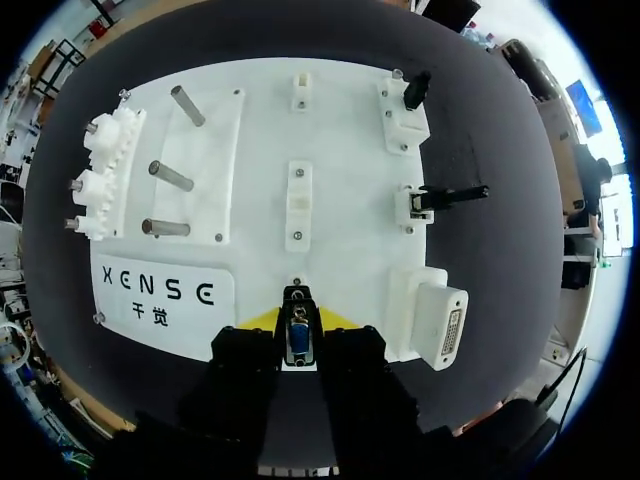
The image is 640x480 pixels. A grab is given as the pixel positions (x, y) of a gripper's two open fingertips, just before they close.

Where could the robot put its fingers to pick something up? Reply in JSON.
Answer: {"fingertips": [[136, 179], [239, 201]]}

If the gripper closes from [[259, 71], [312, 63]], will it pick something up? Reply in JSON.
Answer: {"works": false, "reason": "misses"}

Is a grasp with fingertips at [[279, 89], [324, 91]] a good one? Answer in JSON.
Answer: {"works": true}

